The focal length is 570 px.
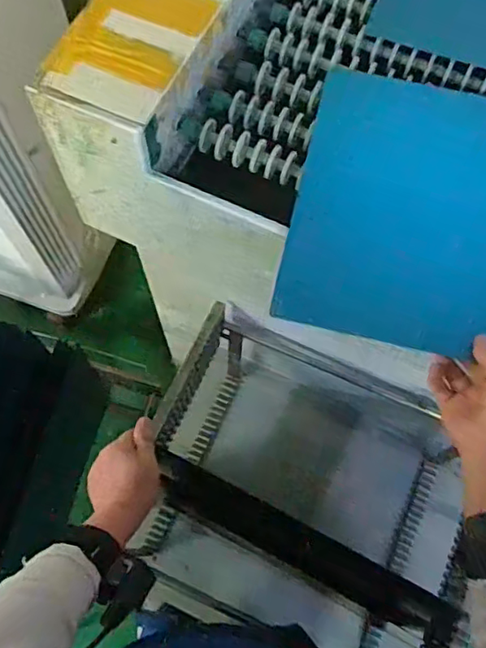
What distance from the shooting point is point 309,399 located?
108.9 centimetres

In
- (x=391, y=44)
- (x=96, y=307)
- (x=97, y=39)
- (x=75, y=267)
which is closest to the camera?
(x=97, y=39)

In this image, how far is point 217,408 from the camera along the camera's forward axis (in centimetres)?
109.0

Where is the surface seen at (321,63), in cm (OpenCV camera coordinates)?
(10.1, -33.5, 76.0)

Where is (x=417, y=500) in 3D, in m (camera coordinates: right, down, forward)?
(0.313, 0.319, 1.010)

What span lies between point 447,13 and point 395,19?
3.23 inches

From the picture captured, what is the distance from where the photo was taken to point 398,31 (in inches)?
30.73

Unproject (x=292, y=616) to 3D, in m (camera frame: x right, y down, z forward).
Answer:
(0.084, 0.493, 0.929)

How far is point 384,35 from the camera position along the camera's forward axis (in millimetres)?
775

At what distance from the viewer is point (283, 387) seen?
1100 mm

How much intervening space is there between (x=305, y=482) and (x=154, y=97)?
730 millimetres

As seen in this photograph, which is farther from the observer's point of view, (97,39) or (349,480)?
(349,480)

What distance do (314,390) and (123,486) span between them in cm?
52.9

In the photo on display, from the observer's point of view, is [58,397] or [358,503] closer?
[358,503]

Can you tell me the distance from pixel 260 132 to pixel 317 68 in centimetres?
11.9

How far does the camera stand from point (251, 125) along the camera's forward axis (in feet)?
2.37

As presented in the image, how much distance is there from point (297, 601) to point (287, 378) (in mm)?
398

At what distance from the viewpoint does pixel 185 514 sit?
982 mm

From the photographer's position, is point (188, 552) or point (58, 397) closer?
point (188, 552)

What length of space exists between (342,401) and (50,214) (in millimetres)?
780

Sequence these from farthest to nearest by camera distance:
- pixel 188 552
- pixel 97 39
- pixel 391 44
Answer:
pixel 188 552 → pixel 391 44 → pixel 97 39

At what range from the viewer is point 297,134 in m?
0.72

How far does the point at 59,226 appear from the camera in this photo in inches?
53.30
